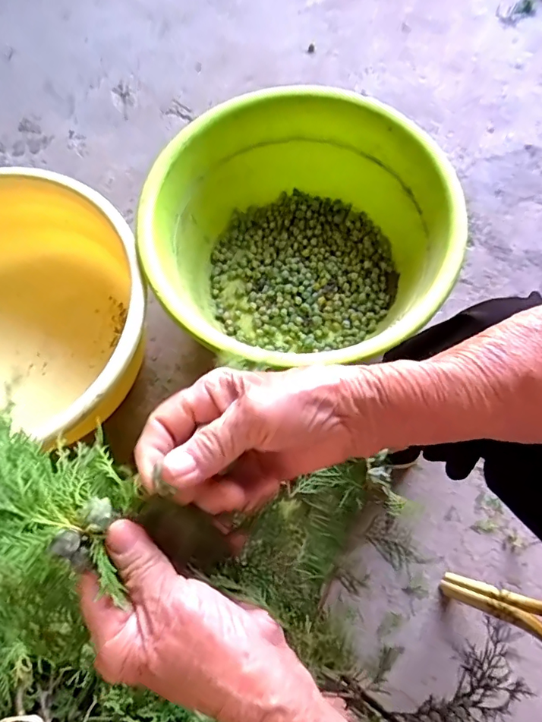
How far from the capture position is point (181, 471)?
237mm

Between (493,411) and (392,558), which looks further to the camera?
(392,558)

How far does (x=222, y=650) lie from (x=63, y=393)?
663 mm

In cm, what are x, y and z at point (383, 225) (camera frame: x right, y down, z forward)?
(19.8, -23.5, 84.4)

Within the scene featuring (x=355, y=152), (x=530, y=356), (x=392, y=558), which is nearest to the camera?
(x=530, y=356)

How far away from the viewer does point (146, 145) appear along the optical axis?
0.96 meters

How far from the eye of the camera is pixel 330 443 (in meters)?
0.27

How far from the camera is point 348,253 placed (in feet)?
2.75

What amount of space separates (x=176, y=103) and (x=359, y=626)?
1.02 m

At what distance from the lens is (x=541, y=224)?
2.918 feet

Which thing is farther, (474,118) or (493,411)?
(474,118)

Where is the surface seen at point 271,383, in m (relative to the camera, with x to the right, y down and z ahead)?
(0.000, 0.012, 0.254)

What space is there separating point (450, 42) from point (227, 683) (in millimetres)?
1243

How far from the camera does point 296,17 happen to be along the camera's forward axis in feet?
3.37

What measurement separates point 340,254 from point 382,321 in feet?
0.47

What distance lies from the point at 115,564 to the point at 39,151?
98.2 cm

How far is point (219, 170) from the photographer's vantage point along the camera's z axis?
2.727ft

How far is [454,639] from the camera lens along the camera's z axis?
0.65m

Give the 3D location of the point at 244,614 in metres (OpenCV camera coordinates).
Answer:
(-0.013, 0.130, 0.238)

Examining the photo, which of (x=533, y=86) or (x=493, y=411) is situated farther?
(x=533, y=86)

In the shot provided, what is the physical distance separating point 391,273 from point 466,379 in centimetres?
59.5

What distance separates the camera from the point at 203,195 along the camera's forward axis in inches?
33.82

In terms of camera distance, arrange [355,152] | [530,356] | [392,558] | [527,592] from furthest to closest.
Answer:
[355,152]
[527,592]
[392,558]
[530,356]
